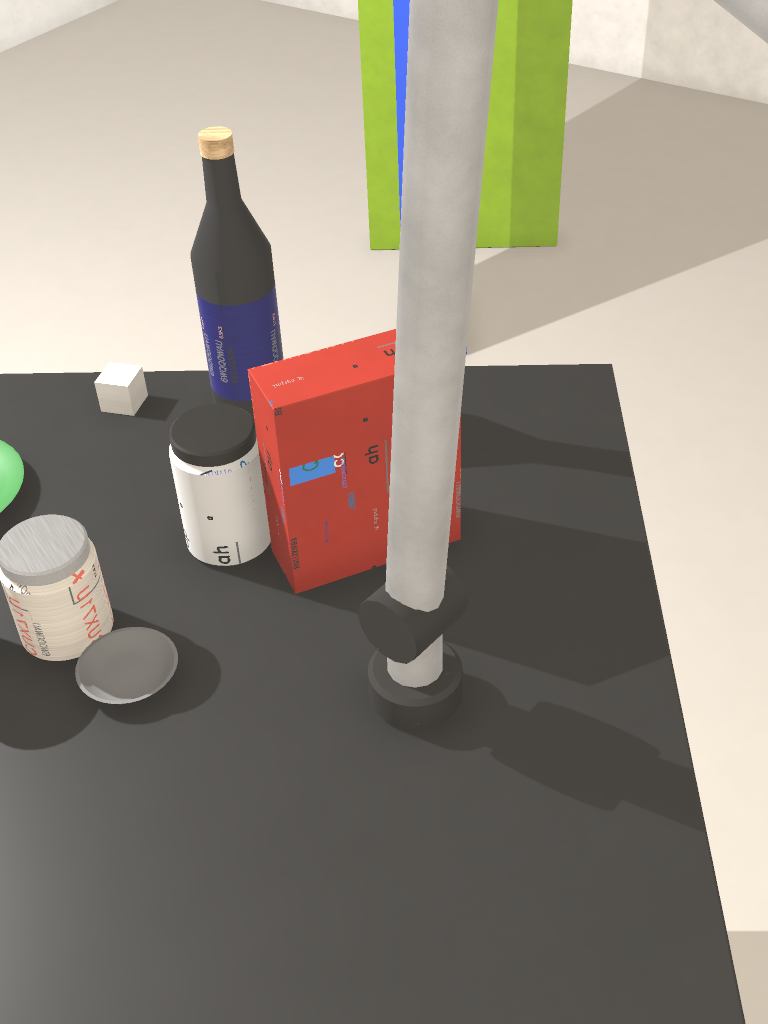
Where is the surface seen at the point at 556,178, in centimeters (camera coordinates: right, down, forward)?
(44.2, -85.5, 311.1)

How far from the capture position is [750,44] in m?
3.80

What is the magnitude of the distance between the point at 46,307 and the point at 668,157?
1.86 metres

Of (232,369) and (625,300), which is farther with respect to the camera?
(625,300)

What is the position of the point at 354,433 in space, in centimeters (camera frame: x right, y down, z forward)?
(-2.4, -6.3, 97.2)

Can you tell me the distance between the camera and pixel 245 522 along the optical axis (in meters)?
1.05

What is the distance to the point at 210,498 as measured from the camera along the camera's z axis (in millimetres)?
1027

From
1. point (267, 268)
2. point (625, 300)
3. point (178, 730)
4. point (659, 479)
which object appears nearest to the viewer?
point (178, 730)

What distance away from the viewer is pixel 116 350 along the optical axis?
294.5 centimetres

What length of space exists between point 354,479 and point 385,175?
2.27 metres

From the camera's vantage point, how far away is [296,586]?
41.36 inches

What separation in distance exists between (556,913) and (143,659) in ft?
1.29

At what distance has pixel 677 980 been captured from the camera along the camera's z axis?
780mm

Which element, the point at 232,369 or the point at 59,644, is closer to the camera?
the point at 59,644

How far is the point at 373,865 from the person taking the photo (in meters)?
0.85

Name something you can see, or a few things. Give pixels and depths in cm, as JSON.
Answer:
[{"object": "bottle", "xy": [232, 278], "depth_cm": 111.5}, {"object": "cube", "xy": [121, 388], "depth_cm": 124.2}]

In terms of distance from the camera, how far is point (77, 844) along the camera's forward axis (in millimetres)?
874

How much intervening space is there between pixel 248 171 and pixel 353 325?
93.1cm
